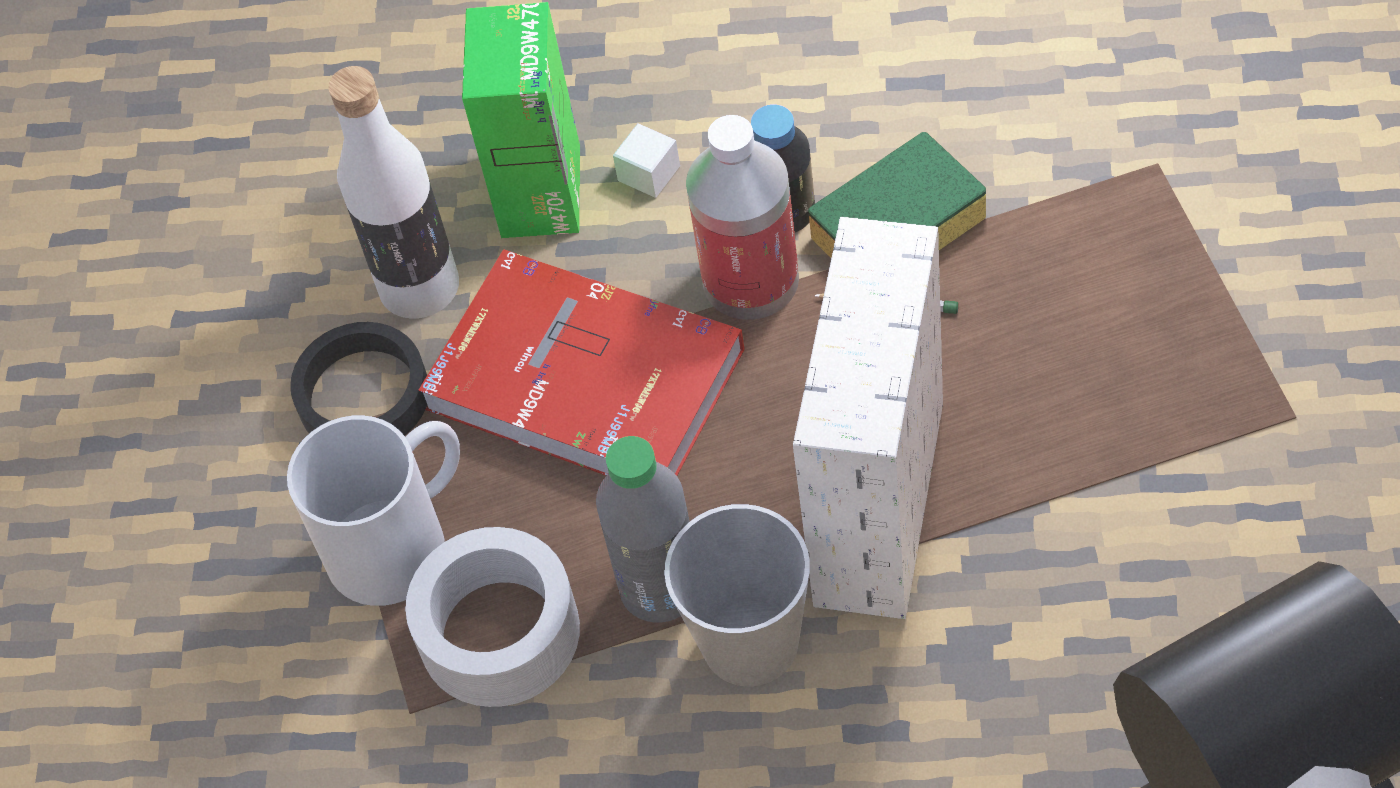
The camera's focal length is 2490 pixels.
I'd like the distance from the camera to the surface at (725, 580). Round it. 1.6 m
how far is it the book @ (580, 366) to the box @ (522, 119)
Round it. 0.2 m
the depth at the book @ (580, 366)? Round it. 1.7 m
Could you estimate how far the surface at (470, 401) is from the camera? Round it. 1.7 m
